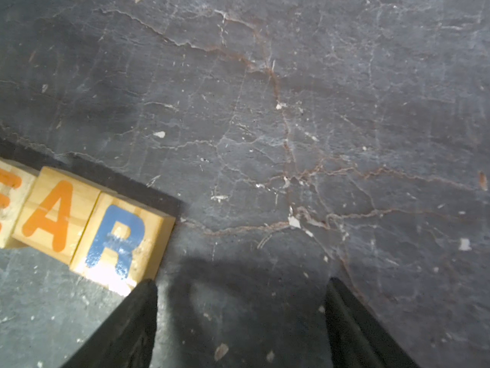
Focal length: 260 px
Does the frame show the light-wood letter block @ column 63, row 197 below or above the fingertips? above
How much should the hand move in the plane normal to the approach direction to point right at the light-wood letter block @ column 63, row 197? 3.0 in to the left; 1.0 in up
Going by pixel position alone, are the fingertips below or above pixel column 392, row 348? above
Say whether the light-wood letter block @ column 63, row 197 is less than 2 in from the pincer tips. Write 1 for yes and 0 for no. 0
